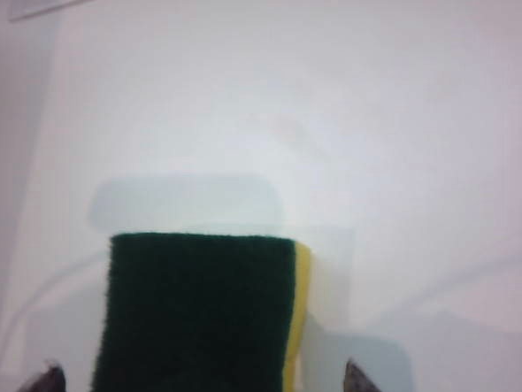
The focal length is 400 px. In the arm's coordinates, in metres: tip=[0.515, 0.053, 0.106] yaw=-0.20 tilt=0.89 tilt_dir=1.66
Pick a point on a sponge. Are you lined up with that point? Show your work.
Sponge: at (202, 332)
Going straight down, the gripper lands at: (251, 360)
Gap right in the image ≈ -0.017 m
Gap up in the image ≈ 0.008 m
Image right, in the arm's axes = (cos(yaw), sin(yaw)) = (cos(-0.20), sin(-0.20)) = (0.980, -0.199)
Image up, in the arm's axes = (-sin(yaw), cos(yaw)) = (0.199, 0.980)
Move = gap right × image right + gap up × image up = -0.017 × (0.980, -0.199) + 0.008 × (0.199, 0.980) = (-0.015, 0.011) m
Goal = tip + move = (0.515, 0.053) + (-0.015, 0.011) = (0.500, 0.064) m
Length of the move = √((-0.015)² + 0.011²) = 0.019 m
Lined up (within 0.02 m)? 0.019 < 0.02, so yes
